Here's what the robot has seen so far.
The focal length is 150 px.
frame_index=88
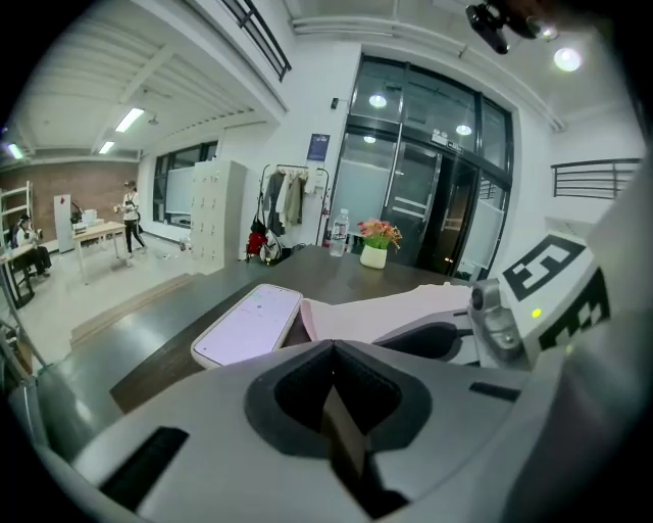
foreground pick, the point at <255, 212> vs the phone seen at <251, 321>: phone seen at <251, 321>
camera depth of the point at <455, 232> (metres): 2.5
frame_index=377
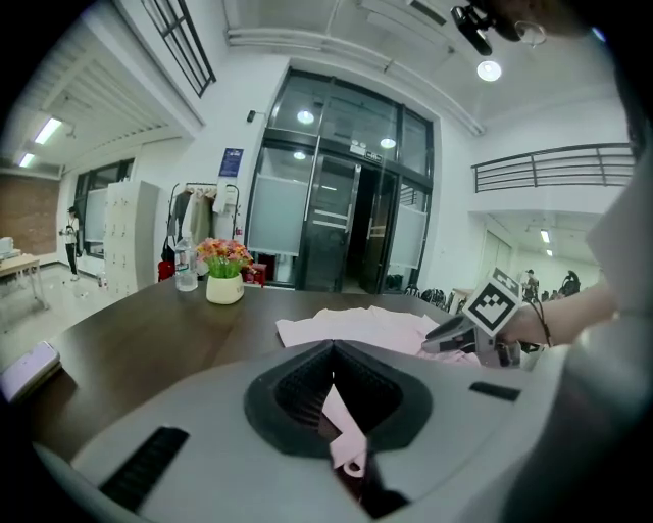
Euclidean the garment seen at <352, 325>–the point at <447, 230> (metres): 3.6
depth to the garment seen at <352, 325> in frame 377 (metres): 0.4
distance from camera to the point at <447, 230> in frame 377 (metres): 2.8
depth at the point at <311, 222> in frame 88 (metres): 2.4
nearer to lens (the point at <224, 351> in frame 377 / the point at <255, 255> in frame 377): point at <224, 351> in frame 377
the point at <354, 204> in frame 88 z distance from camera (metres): 2.6
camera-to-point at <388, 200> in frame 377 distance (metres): 2.8
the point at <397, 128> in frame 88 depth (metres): 2.0
